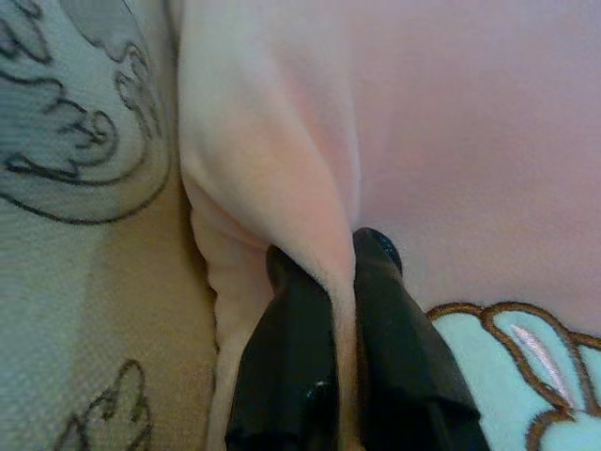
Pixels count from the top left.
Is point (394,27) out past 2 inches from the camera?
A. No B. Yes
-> B
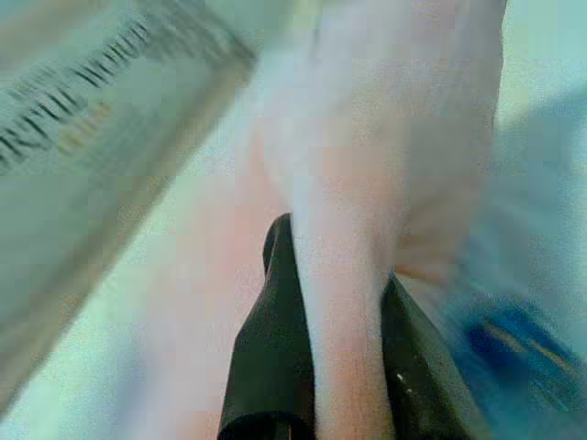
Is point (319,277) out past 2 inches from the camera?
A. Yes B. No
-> A
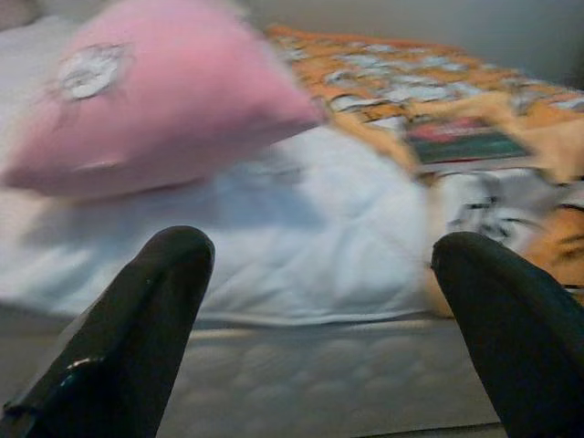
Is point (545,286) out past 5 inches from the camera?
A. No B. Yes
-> A
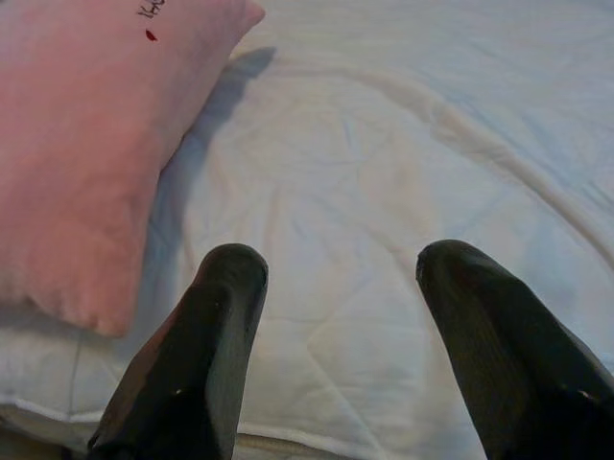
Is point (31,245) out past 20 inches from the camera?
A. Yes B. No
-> B
